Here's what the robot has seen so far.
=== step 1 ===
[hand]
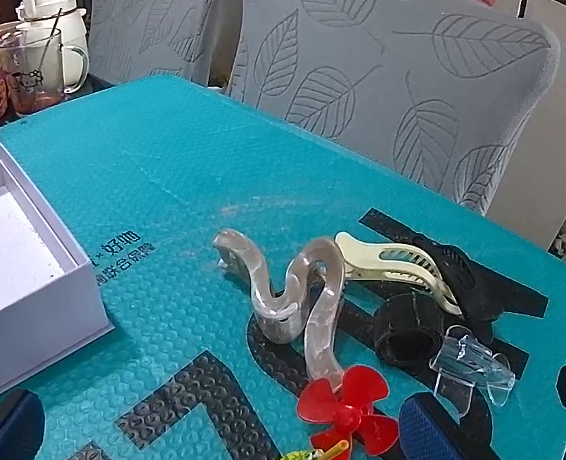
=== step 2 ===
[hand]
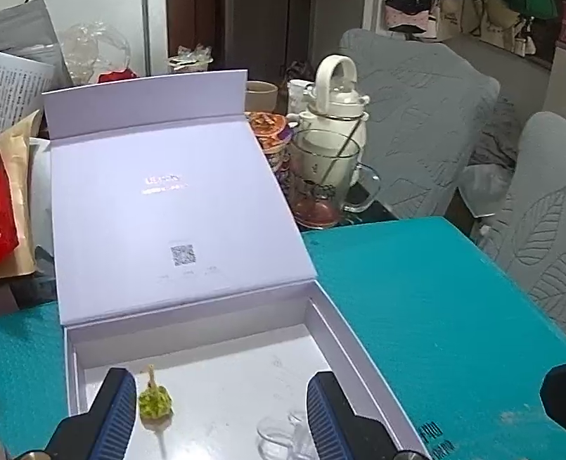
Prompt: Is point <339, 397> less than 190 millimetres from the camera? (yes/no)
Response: Yes.

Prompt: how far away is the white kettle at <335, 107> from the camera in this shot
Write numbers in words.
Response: Five hundred sixty-eight millimetres.

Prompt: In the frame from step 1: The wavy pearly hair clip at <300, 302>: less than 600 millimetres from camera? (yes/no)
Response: Yes.

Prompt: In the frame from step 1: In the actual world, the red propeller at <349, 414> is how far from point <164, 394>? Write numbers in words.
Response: One hundred one millimetres.

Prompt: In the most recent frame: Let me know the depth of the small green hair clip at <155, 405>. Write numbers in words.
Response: Two hundred ninety-three millimetres.

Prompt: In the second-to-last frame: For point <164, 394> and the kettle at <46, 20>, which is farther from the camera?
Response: The kettle at <46, 20>.

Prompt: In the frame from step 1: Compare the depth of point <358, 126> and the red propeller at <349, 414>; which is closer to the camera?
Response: The red propeller at <349, 414>.

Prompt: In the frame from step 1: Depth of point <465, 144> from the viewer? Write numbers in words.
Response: Four hundred seventy-six millimetres.

